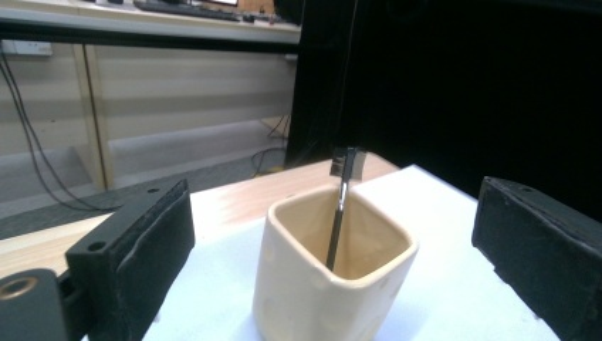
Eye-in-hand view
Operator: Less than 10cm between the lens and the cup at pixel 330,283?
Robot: no
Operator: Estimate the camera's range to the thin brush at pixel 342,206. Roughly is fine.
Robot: 23cm
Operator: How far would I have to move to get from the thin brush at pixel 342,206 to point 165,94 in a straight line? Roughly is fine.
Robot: 131cm
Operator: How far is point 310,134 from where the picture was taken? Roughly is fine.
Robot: 147cm
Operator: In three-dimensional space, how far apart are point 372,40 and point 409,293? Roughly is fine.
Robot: 103cm
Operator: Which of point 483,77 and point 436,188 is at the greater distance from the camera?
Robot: point 483,77
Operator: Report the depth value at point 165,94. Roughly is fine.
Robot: 133cm
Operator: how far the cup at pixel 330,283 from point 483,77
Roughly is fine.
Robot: 91cm
